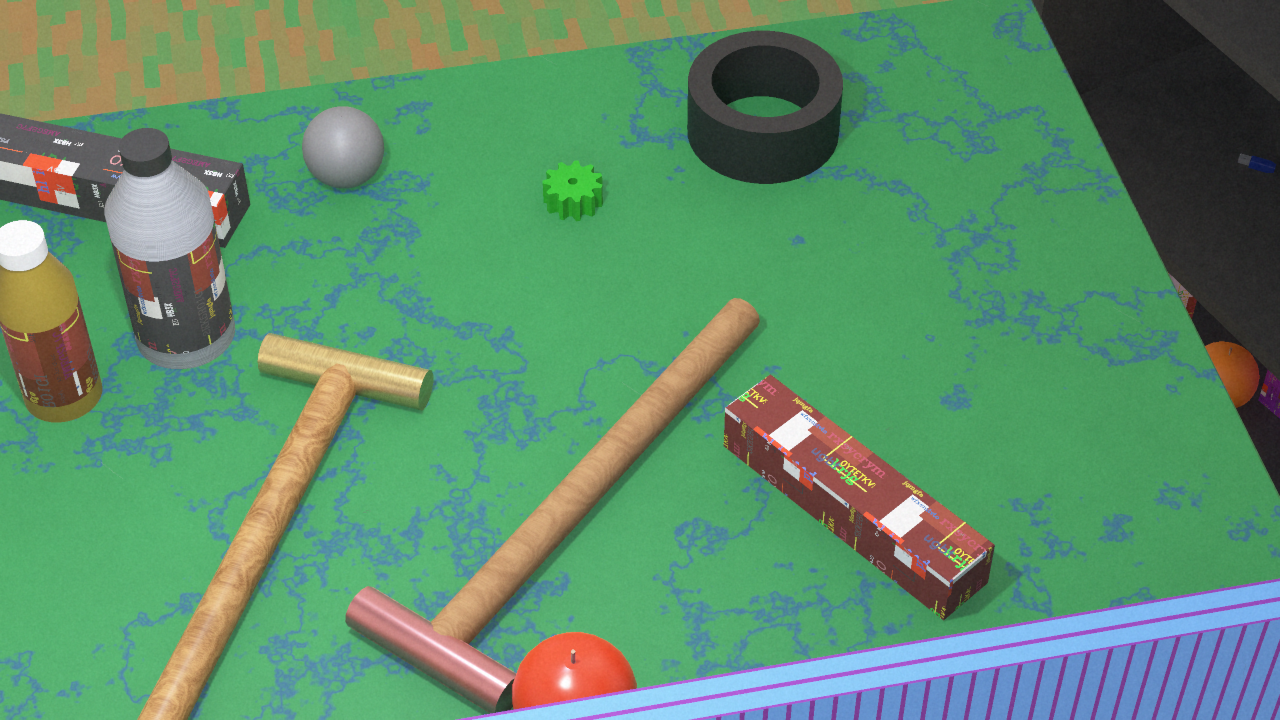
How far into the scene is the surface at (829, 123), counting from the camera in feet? 5.2 feet
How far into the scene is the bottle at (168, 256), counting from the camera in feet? 4.6 feet
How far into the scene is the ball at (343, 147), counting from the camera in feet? 5.1 feet
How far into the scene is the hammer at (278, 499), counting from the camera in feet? 4.5 feet
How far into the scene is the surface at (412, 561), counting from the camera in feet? 4.5 feet
